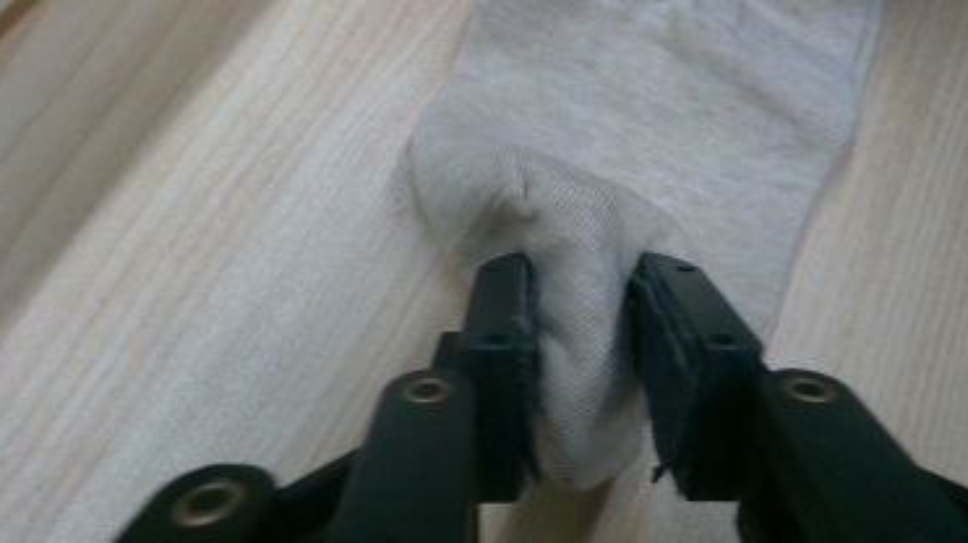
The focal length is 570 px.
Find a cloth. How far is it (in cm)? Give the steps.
Position in the image: (637, 126)
Opposite edges: (427, 117), (787, 271)
Span in pixels = sqrt((787 - 427)^2 + (271 - 117)^2) = 392 px
True span: about 8.3 cm
Distance = focal length * true span / span in pixels = 570 * 8.3 / 392 = 12.1 cm
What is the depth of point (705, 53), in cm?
13.6
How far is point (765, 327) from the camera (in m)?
0.12
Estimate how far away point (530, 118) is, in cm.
11.7
